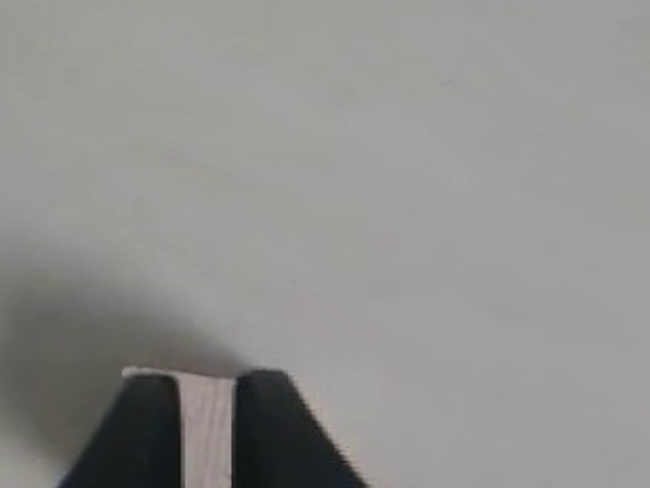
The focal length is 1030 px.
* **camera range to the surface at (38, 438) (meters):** 0.362
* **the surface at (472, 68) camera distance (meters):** 0.376
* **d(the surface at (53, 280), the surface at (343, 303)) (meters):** 0.105
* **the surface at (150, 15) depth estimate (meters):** 0.382
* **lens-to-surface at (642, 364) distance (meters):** 0.361
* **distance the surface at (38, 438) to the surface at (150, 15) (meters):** 0.160
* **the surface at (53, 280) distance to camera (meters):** 0.370
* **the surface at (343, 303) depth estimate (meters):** 0.366
